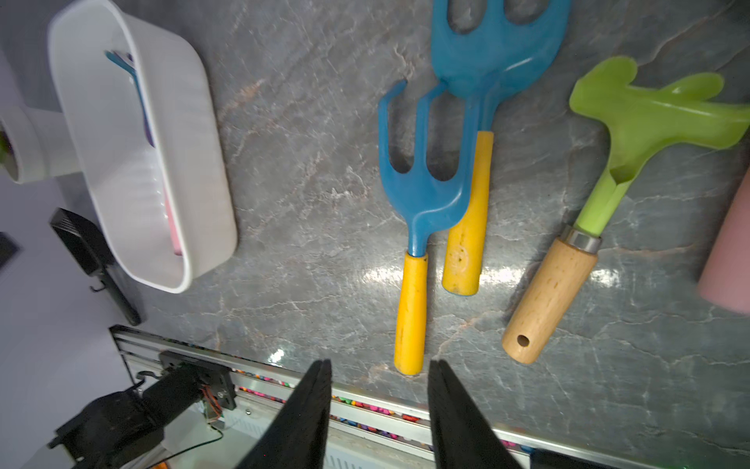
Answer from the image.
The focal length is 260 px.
**Q: lateral offset of the wooden handle at 566,267 from the end effector's fingertips. Report lengths in centimeters.**
11 right

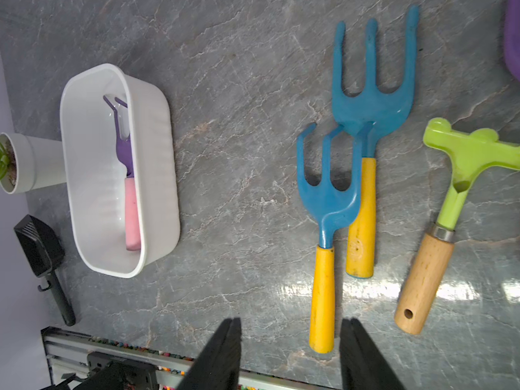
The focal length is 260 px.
**Q: lateral offset of the wooden handle at 435,252 from the end effector's fingertips. Report lengths in centimeters.**
12 right

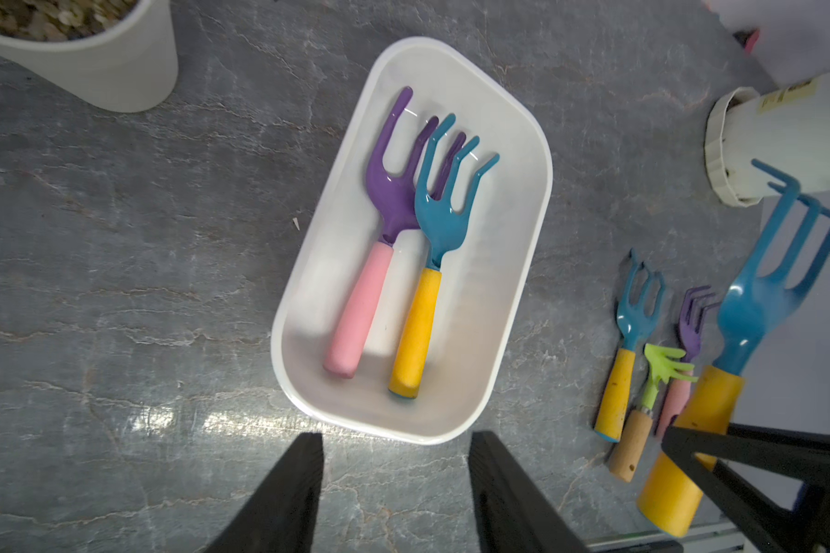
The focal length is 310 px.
**Q: lateral offset of the white pot at 118,67 from the end effector's fingertips. Report lengths in centimeters.**
13 left

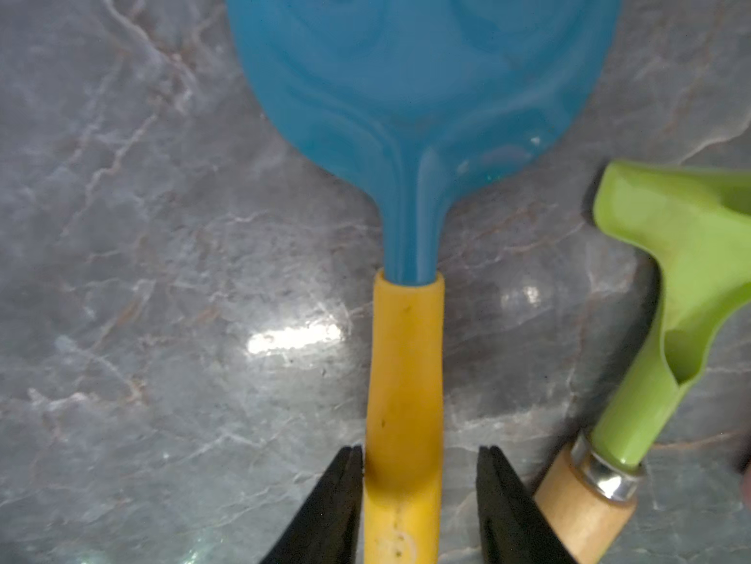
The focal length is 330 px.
**Q: lateral offset of the wooden handle at 587,519 from the end effector's fingertips. Report lengths in centimeters.**
5 right

